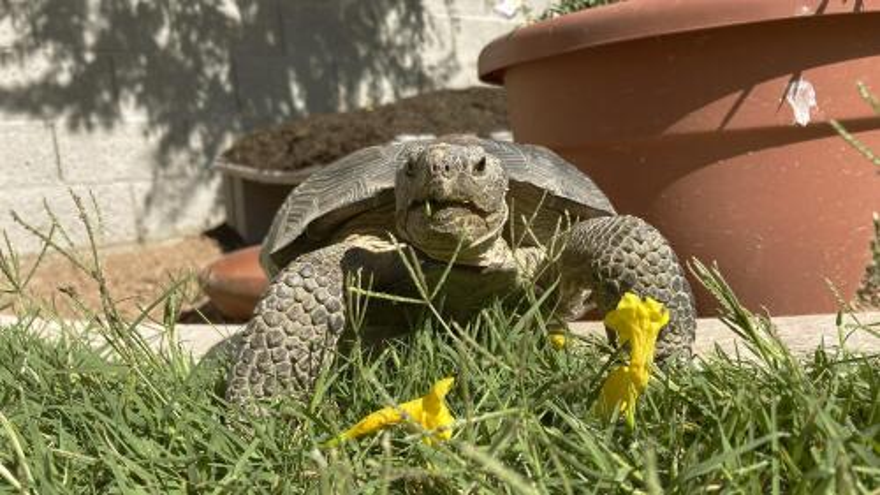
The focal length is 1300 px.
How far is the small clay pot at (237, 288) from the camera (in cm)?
123.7
